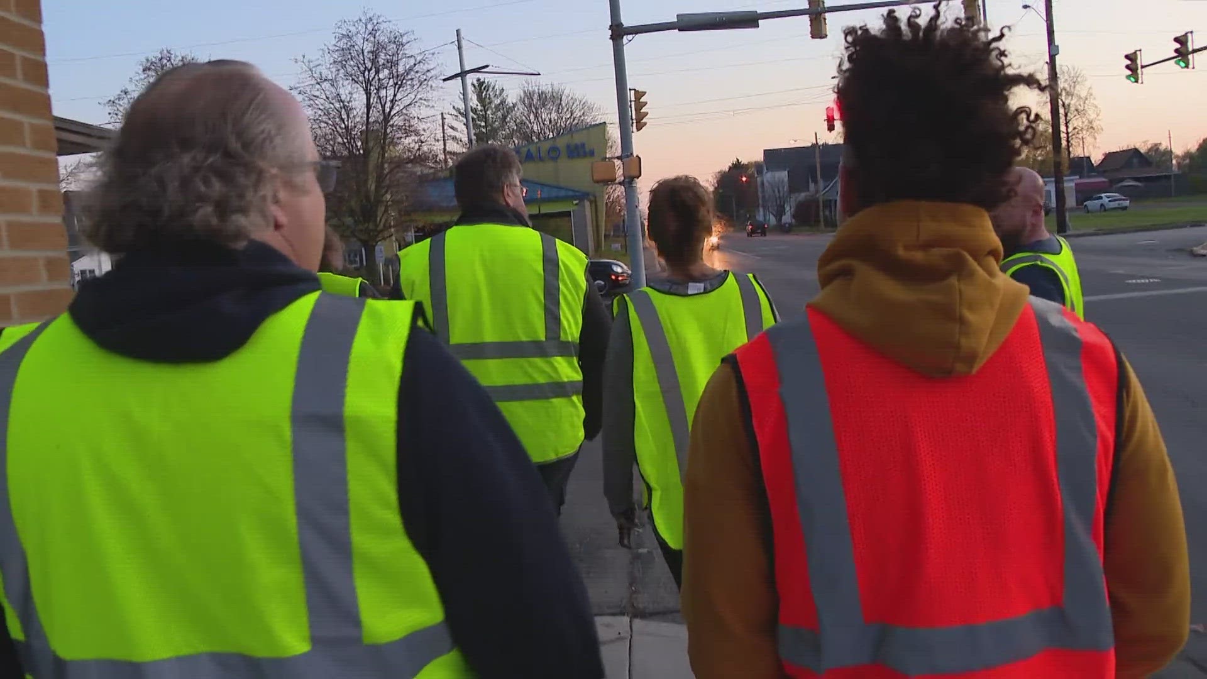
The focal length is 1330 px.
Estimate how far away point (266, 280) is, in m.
1.721
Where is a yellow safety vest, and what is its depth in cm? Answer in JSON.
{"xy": [681, 375], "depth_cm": 320.8}
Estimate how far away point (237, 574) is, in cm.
167.9
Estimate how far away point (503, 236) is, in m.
3.594
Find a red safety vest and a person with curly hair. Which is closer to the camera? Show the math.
Red safety vest: at (939, 504), depth ≈ 184.9 cm
Person with curly hair: at (669, 361), depth ≈ 320.8 cm
Comparison: 184.9 < 320.8
Closer: red safety vest
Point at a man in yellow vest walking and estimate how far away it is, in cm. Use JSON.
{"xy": [514, 312], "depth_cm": 356.6}
